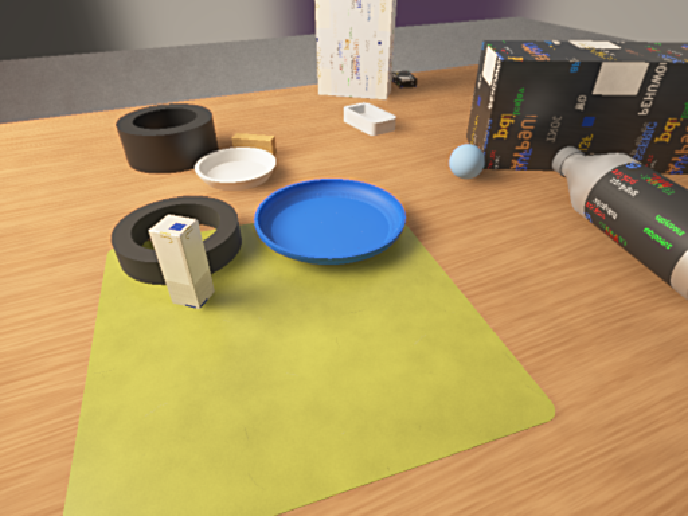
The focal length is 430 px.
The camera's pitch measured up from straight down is 53 degrees.
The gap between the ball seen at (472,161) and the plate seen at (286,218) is 101 millimetres.
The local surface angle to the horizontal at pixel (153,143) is 89 degrees.
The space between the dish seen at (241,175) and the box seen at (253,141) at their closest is 10 millimetres.
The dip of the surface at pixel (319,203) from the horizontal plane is 1 degree.
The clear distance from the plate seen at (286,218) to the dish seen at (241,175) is 46 millimetres.
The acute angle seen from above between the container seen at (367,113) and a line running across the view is 56 degrees.
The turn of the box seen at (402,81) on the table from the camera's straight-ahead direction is 11 degrees.
